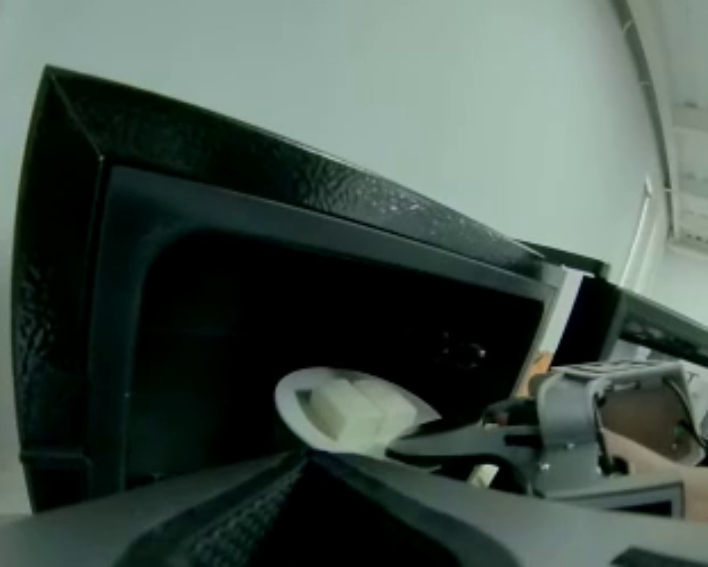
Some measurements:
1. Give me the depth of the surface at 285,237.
The camera is separated from the surface at 285,237 by 10.9 cm.
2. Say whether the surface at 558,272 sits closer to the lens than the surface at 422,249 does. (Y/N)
N
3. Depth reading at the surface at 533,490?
Relative to the camera, the surface at 533,490 sits at a depth of 14.7 cm.
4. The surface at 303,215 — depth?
The distance from the camera to the surface at 303,215 is 11.1 cm.
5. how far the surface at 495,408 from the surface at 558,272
The surface at 495,408 and the surface at 558,272 sit about 15.1 cm from each other.
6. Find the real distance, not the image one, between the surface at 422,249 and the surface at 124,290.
The actual distance between the surface at 422,249 and the surface at 124,290 is close to 12.1 cm.
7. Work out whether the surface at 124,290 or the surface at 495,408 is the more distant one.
Given the surface at 124,290 and the surface at 495,408, the farther one from the lens is the surface at 495,408.
